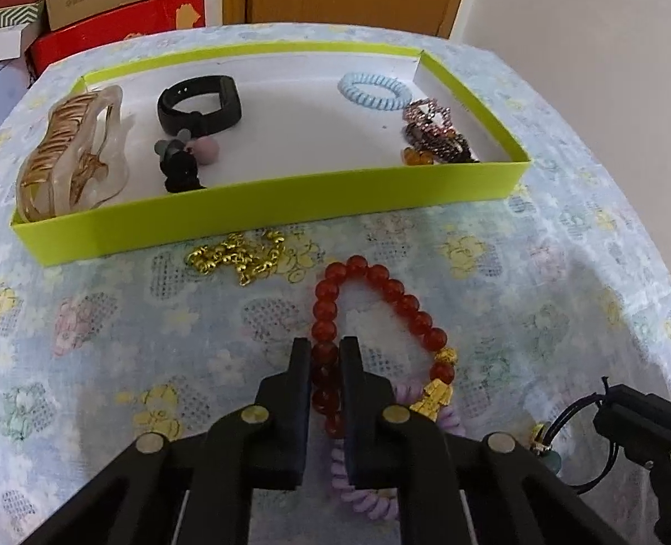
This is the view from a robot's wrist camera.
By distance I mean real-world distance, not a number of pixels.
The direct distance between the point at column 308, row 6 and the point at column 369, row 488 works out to 108.2 cm.
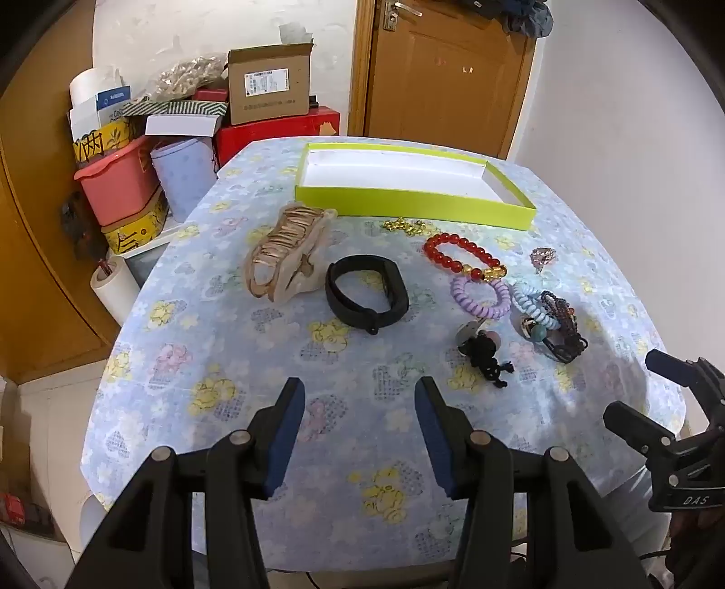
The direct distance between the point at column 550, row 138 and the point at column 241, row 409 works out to 162.3 cm.
